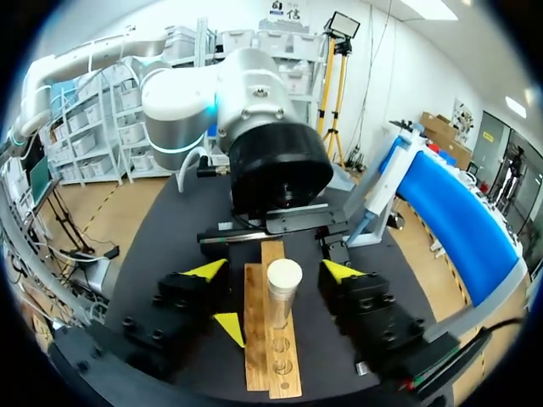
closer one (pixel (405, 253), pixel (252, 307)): Pixel (252, 307).
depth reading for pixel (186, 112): 18.1 cm.
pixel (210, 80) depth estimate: 18.7 cm.
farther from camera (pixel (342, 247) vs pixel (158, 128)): Pixel (158, 128).
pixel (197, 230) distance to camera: 40.4 cm.
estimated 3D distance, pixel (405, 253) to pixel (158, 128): 181.4 cm.
